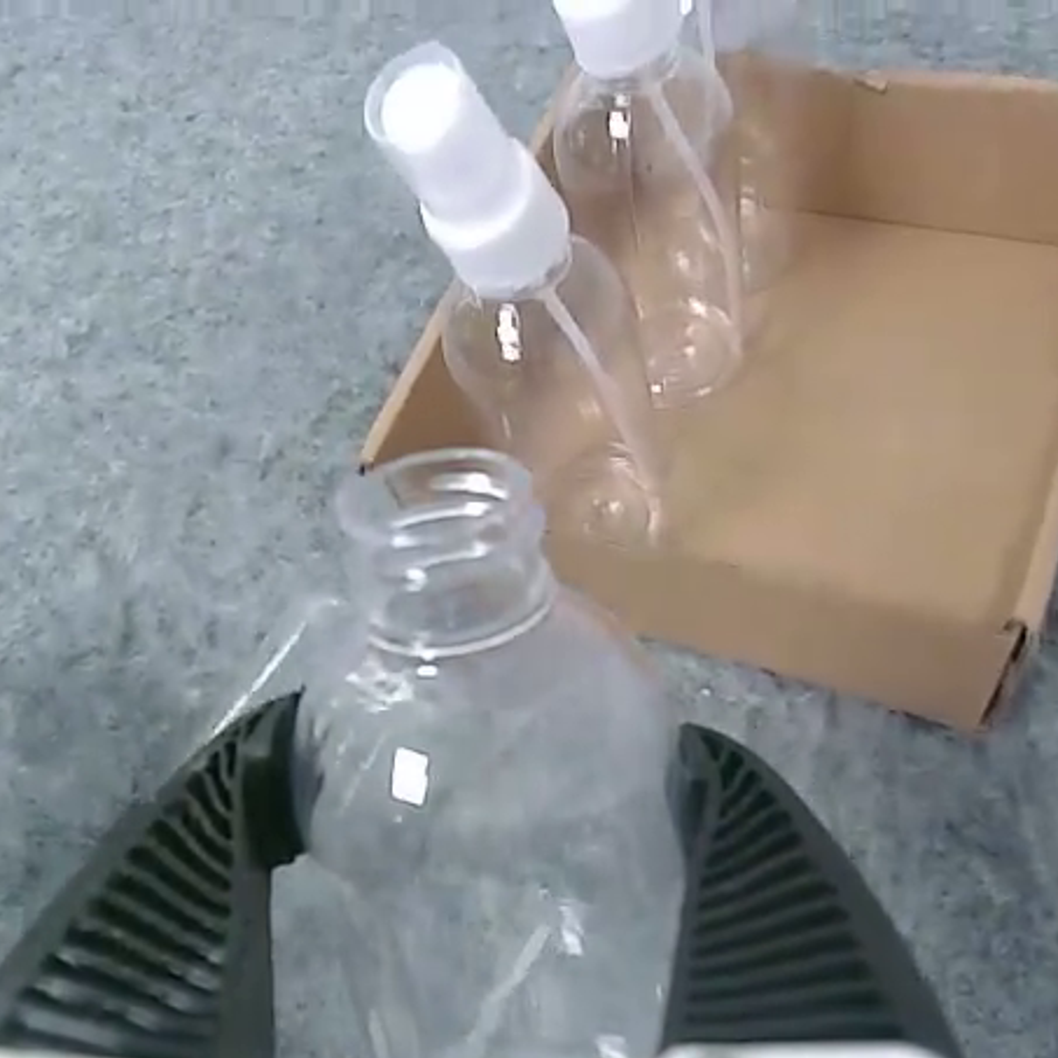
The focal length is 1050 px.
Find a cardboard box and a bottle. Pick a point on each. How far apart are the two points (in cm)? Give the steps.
Cardboard box: at (874, 491), depth ≈ 28.2 cm
Bottle: at (484, 806), depth ≈ 11.9 cm
Offset across the image ≈ 11.2 cm
Depth offset = 28.2 - 11.9 = 16.3 cm
Distance = √(offset across the image² + depth offset²) = √(11.2² + 16.3²) = 19.8 cm
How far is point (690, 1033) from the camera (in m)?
0.084
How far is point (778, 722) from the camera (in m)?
0.254
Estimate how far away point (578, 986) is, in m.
0.127
